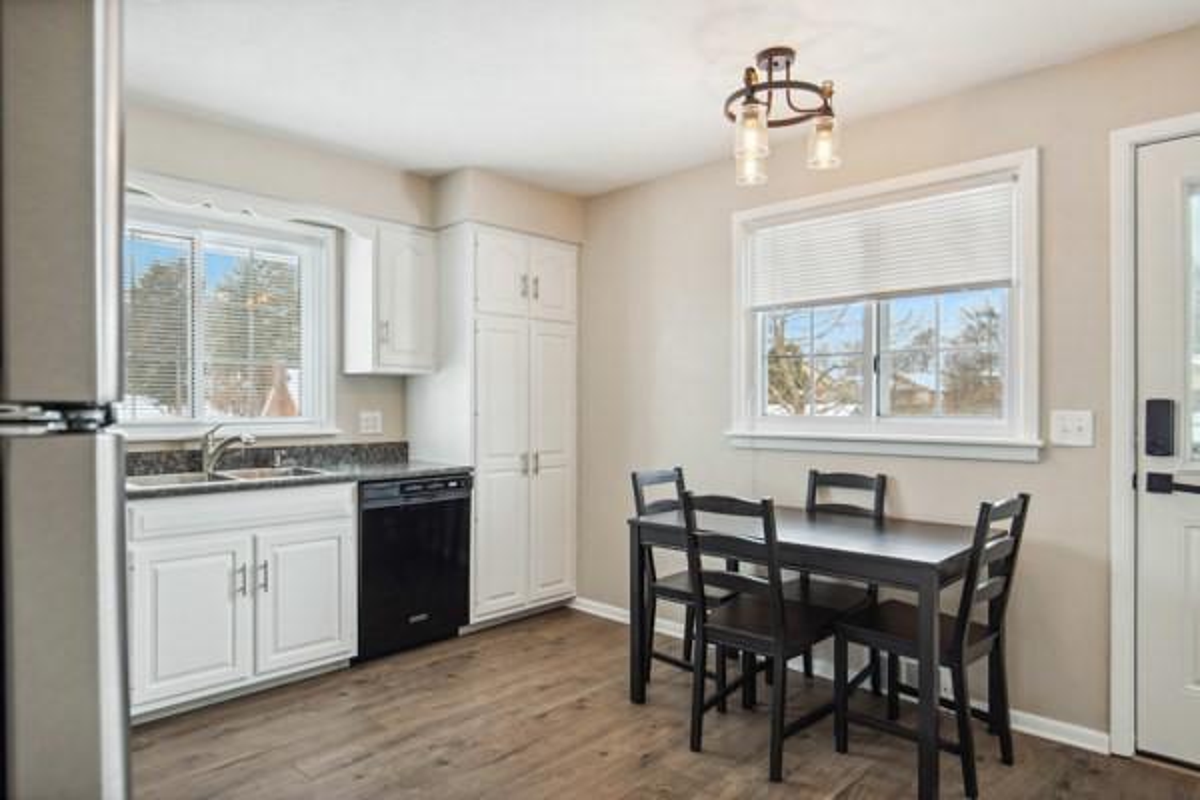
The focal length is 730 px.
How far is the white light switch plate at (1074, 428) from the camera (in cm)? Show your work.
Endpoints: (1048, 428), (1094, 428)
True span ≈ 16.6 cm
Apparent span = 1094 - 1048 = 46 px
Distance from the camera = focal length * true span / apparent span = 730 * 16.6 / 46 = 263.4 cm
